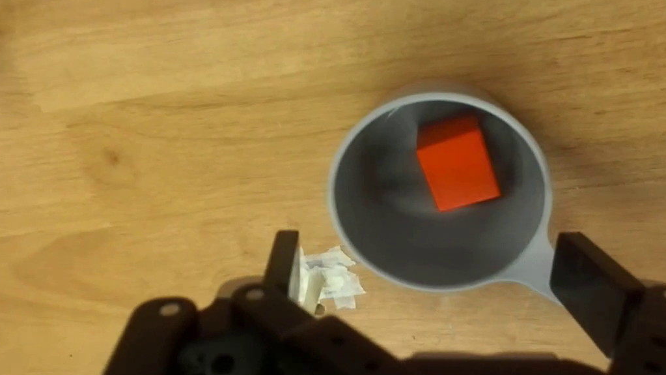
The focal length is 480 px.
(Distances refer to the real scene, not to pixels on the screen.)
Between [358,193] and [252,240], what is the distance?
93 millimetres

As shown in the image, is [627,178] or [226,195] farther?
[226,195]

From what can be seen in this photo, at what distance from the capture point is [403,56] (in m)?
0.225

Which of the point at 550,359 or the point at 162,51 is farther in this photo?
the point at 162,51

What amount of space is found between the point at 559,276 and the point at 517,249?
36 mm

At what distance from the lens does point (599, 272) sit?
13.2cm

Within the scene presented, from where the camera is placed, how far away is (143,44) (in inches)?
9.74

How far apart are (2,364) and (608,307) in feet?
1.441

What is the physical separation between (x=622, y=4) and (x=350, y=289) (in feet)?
0.643

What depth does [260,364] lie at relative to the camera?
116mm

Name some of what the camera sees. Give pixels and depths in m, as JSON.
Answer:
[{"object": "red cube", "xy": [461, 169], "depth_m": 0.205}]

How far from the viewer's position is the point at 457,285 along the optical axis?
0.660 feet

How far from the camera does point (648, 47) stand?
204mm

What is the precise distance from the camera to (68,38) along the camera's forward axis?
255 millimetres

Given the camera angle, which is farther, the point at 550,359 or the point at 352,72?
the point at 352,72

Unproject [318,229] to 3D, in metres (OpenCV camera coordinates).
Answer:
(-0.008, 0.024, 0.274)

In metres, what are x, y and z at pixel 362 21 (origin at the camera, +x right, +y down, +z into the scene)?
(0.014, -0.077, 0.222)

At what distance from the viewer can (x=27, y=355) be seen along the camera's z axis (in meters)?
0.374
